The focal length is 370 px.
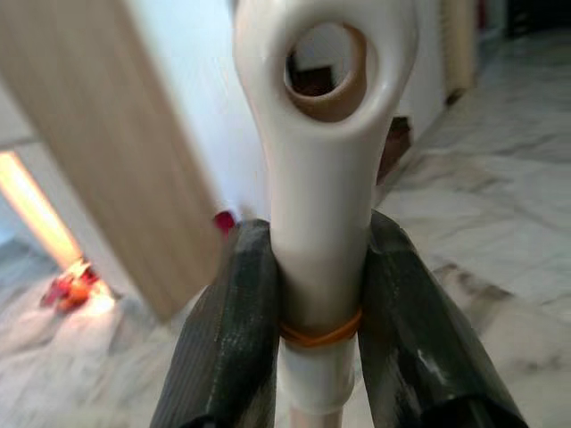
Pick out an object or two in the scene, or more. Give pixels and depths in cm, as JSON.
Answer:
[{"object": "white broom handle", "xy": [323, 134], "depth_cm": 5.9}]

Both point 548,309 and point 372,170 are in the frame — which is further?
point 548,309

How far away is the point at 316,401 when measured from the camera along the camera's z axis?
0.333 ft

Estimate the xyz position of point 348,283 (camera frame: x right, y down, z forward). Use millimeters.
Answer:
(13, 15, 76)

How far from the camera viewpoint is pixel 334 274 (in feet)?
0.239

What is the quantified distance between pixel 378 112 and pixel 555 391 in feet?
3.538

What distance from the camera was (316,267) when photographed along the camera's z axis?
0.072 metres

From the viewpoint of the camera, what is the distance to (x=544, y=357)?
2.923 ft

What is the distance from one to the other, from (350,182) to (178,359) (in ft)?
0.132

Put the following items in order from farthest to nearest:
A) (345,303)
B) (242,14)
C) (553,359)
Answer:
(553,359) > (345,303) > (242,14)

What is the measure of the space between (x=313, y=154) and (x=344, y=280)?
0.028 meters

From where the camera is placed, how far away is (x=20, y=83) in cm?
92.9

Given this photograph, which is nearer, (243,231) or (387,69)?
(387,69)

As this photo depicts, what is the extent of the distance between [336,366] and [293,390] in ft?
0.056

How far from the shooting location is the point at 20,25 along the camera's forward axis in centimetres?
91.3

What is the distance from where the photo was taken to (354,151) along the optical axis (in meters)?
0.061

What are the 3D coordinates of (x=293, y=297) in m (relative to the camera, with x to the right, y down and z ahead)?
(0.001, 0.018, 0.078)

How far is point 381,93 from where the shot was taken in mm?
61
